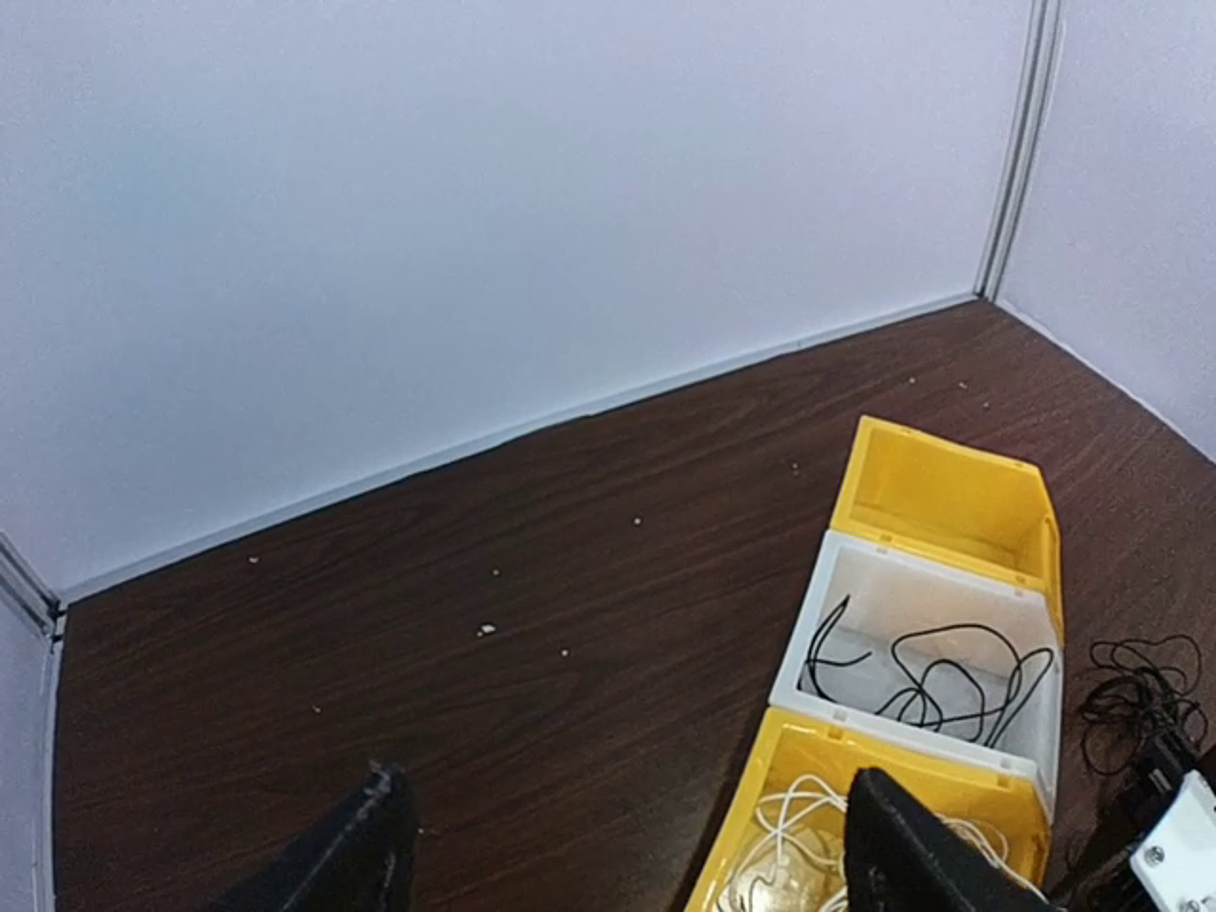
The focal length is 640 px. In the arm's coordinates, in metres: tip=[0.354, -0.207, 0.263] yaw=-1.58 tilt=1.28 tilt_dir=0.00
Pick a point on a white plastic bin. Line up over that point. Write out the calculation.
White plastic bin: pixel (901, 593)
Spot straight below the gripper: below the image
Offset right in the image ≈ 0.158 m
Offset up in the image ≈ 0.192 m
Image right, in the arm's axes = (cos(yaw), sin(yaw)) = (cos(-1.58), sin(-1.58)) = (-0.009, -1.000)
Image up, in the arm's axes = (-sin(yaw), cos(yaw)) = (1.000, -0.009)
Move = offset right · image right + offset up · image up = 0.158 · (-0.009, -1.000) + 0.192 · (1.000, -0.009) = (0.191, -0.160) m
Goal = tip + move = (0.354, -0.207) + (0.191, -0.160) = (0.545, -0.367) m
Length of the move = √(0.191² + (-0.160)²) = 0.249 m
Lined up before moving (within 0.02 m)? 0.249 ≥ 0.02, so no
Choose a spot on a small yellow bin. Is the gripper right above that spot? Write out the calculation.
Small yellow bin: pixel (795, 745)
Spot straight below the gripper: below the image
Offset right in the image ≈ 0.072 m
Offset up in the image ≈ 0.093 m
Image right, in the arm's axes = (cos(yaw), sin(yaw)) = (cos(-1.58), sin(-1.58)) = (-0.009, -1.000)
Image up, in the arm's axes = (-sin(yaw), cos(yaw)) = (1.000, -0.009)
Move = offset right · image right + offset up · image up = 0.072 · (-0.009, -1.000) + 0.093 · (1.000, -0.009) = (0.092, -0.073) m
Goal = tip + move = (0.354, -0.207) + (0.092, -0.073) = (0.446, -0.280) m
Length of the move = √(0.092² + (-0.073)²) = 0.117 m
Lined up (within 0.02 m)? 0.117 ≥ 0.02, so no
